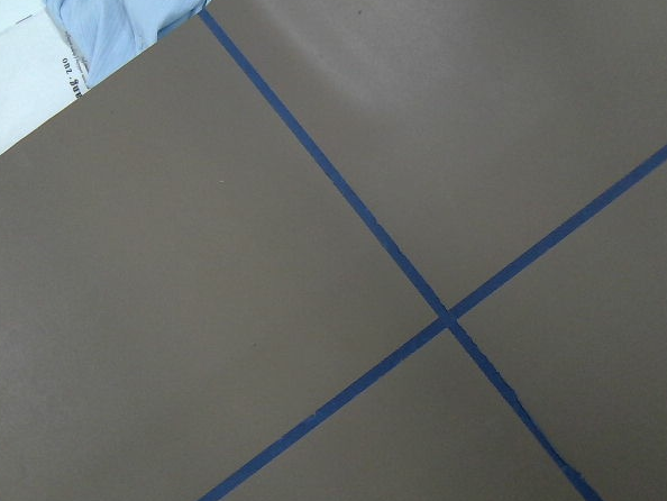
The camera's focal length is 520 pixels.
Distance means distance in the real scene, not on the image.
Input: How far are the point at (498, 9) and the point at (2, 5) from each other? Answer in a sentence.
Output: Measured in 3D, the distance from the point at (498, 9) to the point at (2, 5) is 65.6 cm.
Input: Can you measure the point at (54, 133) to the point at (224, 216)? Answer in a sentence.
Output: The point at (54, 133) and the point at (224, 216) are 20.8 cm apart.
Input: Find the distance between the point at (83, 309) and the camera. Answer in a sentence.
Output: In camera coordinates, the point at (83, 309) has a depth of 47.6 cm.
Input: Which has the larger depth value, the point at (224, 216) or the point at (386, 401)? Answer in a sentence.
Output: Looking at the point at (224, 216) and the point at (386, 401), the one further back is the point at (224, 216).
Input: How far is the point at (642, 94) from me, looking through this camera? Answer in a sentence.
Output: The photo places the point at (642, 94) at a depth of 44.1 cm.
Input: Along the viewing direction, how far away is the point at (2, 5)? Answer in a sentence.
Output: The range from the camera to the point at (2, 5) is 71.7 cm.
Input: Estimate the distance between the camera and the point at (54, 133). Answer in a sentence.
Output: Seen from the camera, the point at (54, 133) lies at a depth of 53.0 cm.
